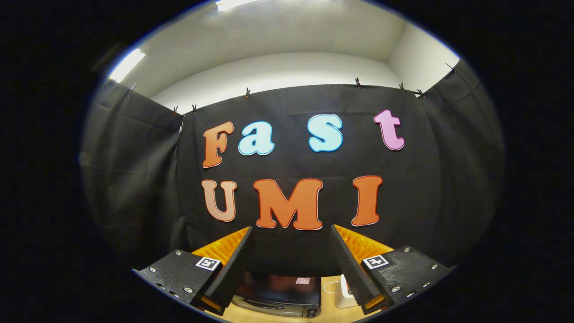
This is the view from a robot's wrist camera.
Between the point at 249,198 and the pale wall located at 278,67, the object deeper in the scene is the pale wall located at 278,67.
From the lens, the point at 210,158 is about 87.1 cm away.
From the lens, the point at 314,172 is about 71.1 cm away.
